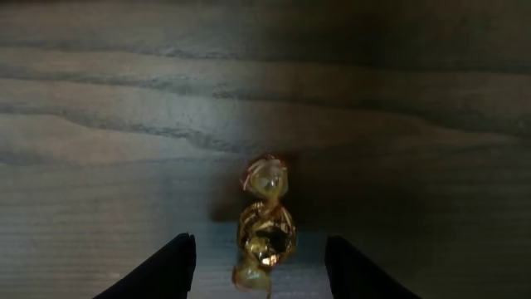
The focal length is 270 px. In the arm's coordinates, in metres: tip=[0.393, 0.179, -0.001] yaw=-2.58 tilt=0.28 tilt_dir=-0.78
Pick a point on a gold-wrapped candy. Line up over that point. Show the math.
Gold-wrapped candy: pixel (265, 224)
Going straight down, the gripper lands at: (264, 235)
Error right in the picture ≈ 0.000 m
Error up in the picture ≈ 0.006 m
Picture right, in the arm's axes = (cos(yaw), sin(yaw)) = (cos(-2.58), sin(-2.58)) = (-0.846, -0.533)
Picture up, in the arm's axes = (-sin(yaw), cos(yaw)) = (0.533, -0.846)
Move = error right × picture right + error up × picture up = 0.000 × (-0.846, -0.533) + 0.006 × (0.533, -0.846) = (0.003, -0.005) m
Target = tip + move = (0.393, 0.179) + (0.003, -0.005) = (0.396, 0.174) m
Length of the move = √(0.003² + (-0.005)²) = 0.006 m
Lined up before moving (within 0.02 m)? 0.006 < 0.02, so yes
